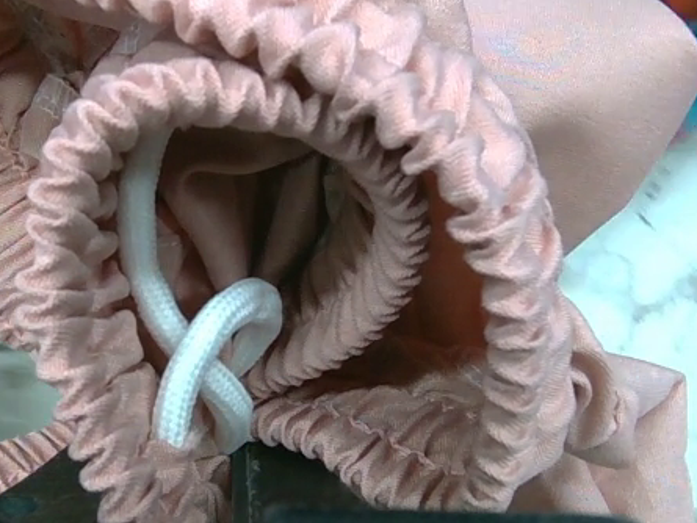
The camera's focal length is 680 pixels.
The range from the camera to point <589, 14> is 13.8 cm.
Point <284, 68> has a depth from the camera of 6.9 cm.
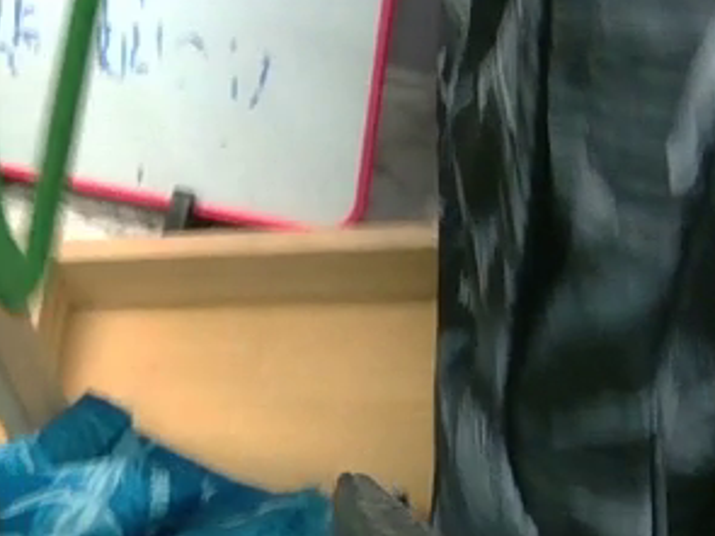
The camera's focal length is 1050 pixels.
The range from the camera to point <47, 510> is 46.5 cm.
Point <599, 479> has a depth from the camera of 16.5 cm.
